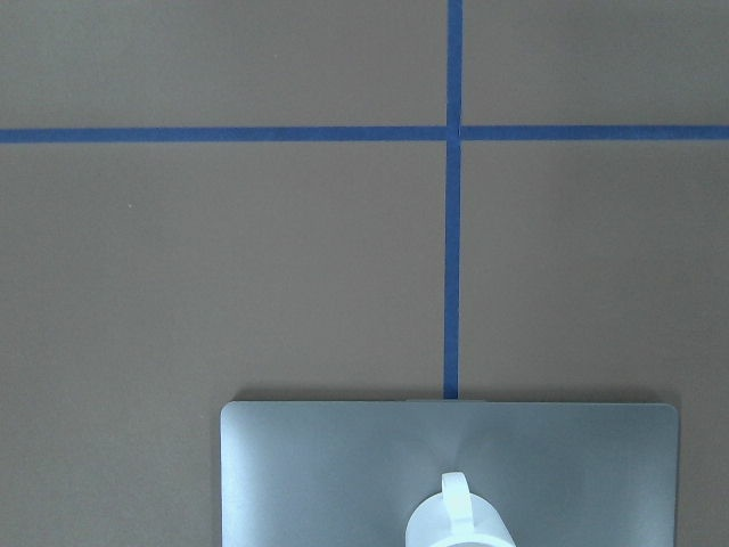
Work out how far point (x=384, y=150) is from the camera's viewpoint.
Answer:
roughly 35.7 cm
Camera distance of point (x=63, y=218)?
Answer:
roughly 36.7 cm
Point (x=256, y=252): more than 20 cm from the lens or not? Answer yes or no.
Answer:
yes
